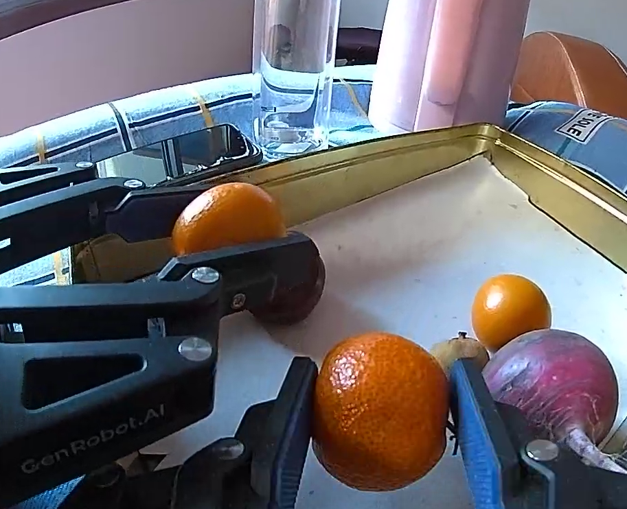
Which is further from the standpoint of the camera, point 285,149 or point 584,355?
point 285,149

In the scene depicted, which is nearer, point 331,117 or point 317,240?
point 317,240

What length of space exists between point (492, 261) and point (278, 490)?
19.3 centimetres

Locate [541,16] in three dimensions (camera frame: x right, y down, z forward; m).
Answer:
(1.181, -1.318, 1.778)

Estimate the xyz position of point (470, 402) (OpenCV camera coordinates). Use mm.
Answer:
(37, 36, 91)

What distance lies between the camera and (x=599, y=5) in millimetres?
1595

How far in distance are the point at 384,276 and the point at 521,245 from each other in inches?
3.74

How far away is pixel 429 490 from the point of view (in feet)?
0.412

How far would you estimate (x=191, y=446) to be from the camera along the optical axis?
5.48 inches

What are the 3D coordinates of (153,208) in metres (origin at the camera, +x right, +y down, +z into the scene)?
(-0.057, -0.016, 0.141)

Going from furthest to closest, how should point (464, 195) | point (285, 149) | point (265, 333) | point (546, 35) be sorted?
point (546, 35), point (285, 149), point (464, 195), point (265, 333)

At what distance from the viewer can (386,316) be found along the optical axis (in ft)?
0.632

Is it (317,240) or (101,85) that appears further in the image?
(101,85)

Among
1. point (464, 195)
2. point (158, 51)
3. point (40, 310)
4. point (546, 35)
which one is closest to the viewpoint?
point (40, 310)

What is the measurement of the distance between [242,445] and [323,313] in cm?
11.5

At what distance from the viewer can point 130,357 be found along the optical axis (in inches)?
3.01

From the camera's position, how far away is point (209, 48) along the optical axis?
5.355 feet

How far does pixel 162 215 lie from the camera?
14.4cm

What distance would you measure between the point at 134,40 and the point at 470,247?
56.60 inches

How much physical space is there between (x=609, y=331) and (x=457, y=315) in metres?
0.088

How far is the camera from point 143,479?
0.075 metres

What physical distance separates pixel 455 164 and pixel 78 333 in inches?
10.68

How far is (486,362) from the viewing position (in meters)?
0.148
